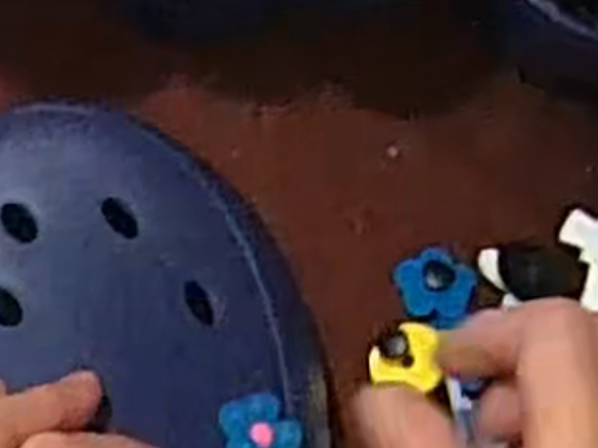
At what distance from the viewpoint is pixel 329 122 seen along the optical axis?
479 millimetres

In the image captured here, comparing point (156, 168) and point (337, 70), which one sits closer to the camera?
point (156, 168)

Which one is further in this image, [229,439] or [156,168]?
[156,168]

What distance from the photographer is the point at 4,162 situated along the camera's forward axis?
385 millimetres

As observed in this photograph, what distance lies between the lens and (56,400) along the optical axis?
0.321m

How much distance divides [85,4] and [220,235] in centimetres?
11.1

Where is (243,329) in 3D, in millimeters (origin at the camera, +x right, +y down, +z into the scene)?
(-16, 30, 386)

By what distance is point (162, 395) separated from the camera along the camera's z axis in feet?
1.194

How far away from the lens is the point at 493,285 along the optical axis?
17.75 inches

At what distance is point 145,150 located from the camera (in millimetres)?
398

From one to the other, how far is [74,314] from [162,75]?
12.5 cm

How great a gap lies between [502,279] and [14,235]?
0.541ft

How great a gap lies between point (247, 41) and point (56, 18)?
0.067 meters

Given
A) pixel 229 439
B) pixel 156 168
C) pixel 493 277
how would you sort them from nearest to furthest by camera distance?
1. pixel 229 439
2. pixel 156 168
3. pixel 493 277

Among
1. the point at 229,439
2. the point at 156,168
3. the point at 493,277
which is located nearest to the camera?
the point at 229,439

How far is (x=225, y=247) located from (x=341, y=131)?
101 mm

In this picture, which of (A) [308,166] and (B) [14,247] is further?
(A) [308,166]

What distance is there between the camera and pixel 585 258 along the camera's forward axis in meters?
0.459

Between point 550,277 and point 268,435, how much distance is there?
13.3 cm

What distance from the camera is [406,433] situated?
34.2cm

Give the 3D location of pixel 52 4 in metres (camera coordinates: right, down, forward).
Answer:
(-0.084, -0.075, 0.453)

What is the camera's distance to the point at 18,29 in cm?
45.1

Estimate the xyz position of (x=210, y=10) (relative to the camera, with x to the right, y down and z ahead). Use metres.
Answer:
(-0.031, -0.074, 0.466)
